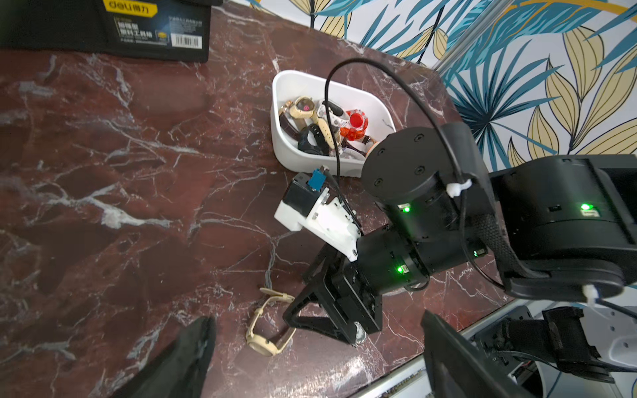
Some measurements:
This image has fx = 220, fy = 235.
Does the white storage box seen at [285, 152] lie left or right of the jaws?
left
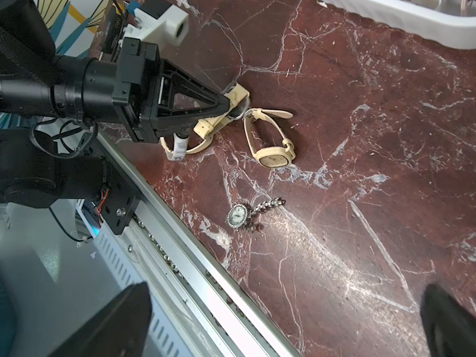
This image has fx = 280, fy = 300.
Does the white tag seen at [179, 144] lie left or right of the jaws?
left
